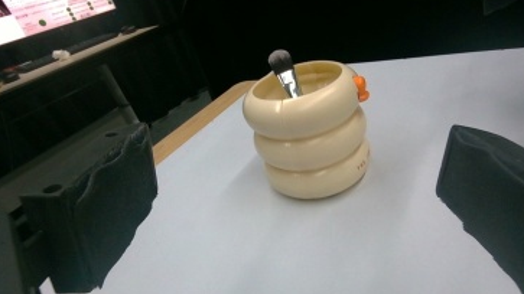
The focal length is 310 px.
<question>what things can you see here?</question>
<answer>ringed pot, brush, white table, gripper jaws, lit screen</answer>
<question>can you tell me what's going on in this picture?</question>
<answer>a gripper's two dark jaws are open in front of a cream pot with a brush in it, standing on a white table in a dark room.</answer>
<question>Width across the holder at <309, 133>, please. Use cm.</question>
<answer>9.9 centimeters</answer>
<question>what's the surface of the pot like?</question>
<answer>smooth, glossy stacked rings</answer>
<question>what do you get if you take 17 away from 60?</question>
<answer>60 minus 17 is 43.</answer>
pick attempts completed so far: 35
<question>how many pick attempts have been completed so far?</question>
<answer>35 pick attempts have been completed so far.</answer>
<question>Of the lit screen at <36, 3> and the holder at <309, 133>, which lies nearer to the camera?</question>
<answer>the holder</answer>
